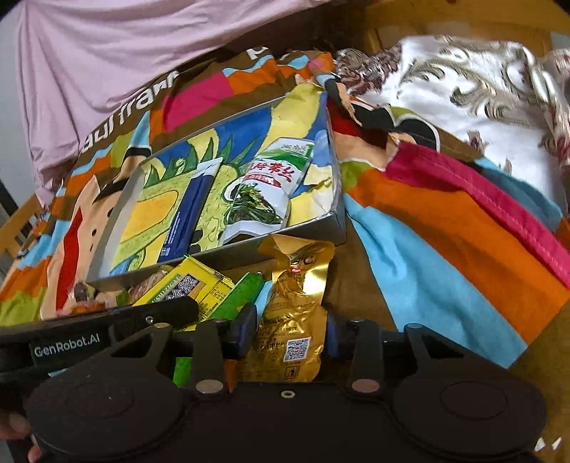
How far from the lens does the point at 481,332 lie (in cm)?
8.4

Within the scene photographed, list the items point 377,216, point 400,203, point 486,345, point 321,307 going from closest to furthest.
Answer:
point 486,345, point 321,307, point 400,203, point 377,216

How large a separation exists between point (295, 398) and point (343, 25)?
2.538 feet

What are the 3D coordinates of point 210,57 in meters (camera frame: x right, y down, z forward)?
(-0.179, -0.431, 0.480)

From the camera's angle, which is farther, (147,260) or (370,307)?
(147,260)

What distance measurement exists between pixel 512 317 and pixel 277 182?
216 millimetres

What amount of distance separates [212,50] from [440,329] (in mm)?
632

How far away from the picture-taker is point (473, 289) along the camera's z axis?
0.308ft

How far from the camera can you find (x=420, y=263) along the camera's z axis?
0.134 meters

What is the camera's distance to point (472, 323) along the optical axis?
9.0 centimetres

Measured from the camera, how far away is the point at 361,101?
0.291 metres

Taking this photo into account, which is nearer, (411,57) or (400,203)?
(400,203)

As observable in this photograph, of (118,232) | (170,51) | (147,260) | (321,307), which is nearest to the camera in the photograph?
(321,307)

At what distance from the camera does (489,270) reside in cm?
8.9

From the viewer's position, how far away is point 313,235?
0.619ft

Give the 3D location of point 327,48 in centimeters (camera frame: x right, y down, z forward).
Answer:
(10.5, -54.0, 58.0)

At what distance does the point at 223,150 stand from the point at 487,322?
37.8 cm

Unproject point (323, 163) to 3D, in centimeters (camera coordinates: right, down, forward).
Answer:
(3.3, -7.9, 24.7)

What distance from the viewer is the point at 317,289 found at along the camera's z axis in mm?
140

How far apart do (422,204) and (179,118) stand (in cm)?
45.4

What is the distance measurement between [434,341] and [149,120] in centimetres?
57.2

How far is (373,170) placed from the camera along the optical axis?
219 millimetres
